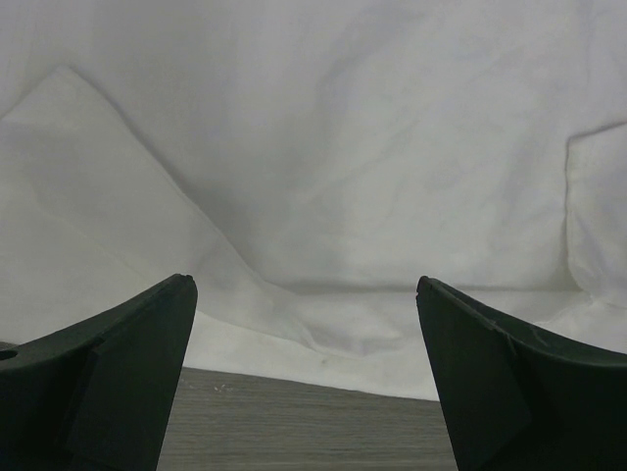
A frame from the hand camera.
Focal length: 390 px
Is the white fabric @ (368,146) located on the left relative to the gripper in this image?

No

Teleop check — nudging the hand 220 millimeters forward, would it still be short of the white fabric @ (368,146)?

No

